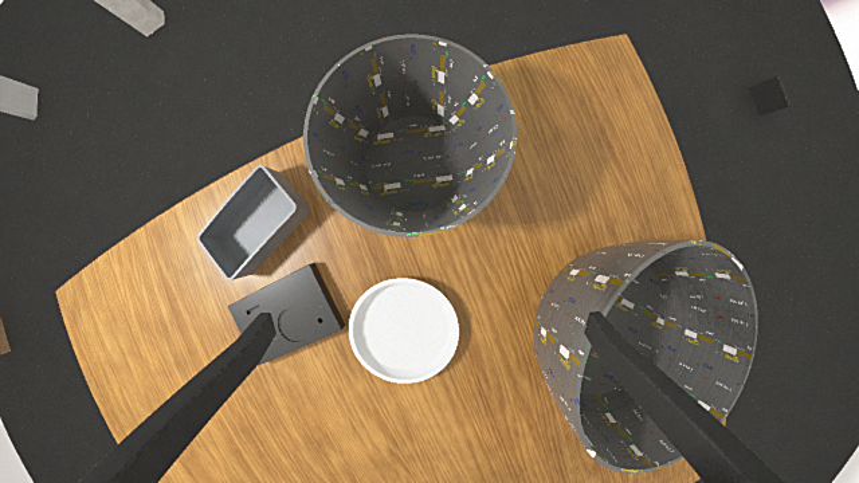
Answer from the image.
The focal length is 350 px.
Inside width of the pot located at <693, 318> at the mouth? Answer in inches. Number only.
8.6
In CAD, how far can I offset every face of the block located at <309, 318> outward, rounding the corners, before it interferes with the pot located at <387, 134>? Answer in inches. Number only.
3.8
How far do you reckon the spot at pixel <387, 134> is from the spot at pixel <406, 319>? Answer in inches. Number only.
8.4
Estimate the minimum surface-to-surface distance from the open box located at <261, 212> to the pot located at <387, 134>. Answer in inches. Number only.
2.4
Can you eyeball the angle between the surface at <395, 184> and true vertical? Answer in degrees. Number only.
90
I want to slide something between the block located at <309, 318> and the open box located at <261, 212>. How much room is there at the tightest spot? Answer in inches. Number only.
0.8
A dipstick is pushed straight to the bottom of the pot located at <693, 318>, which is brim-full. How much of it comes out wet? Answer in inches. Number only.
6.2
